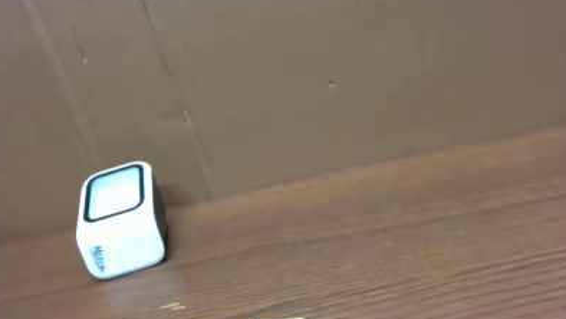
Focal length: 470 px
- In this picture, how far from the camera is the surface at (85, 109), in centimeters?
- approximately 62.6cm
- Report the depth value at the surface at (174, 168). I need it in centimeters.
- approximately 65.1cm
- How far is the surface at (209, 259) from me, looking through this camera, in centimeters?
- approximately 50.7cm
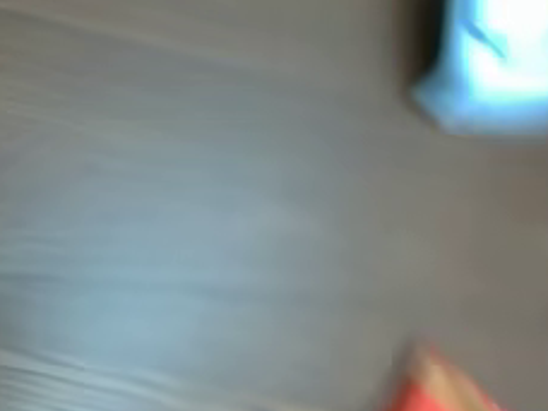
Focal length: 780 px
- In this picture, how far from the camera is the surface at (486, 234), in centimeters?
- approximately 58.0cm
- Report the depth value at the surface at (477, 260). I need it in centimeters.
- approximately 57.4cm
- How far is the surface at (332, 188) from me, looking through this camera, in centimeters?
- approximately 54.3cm
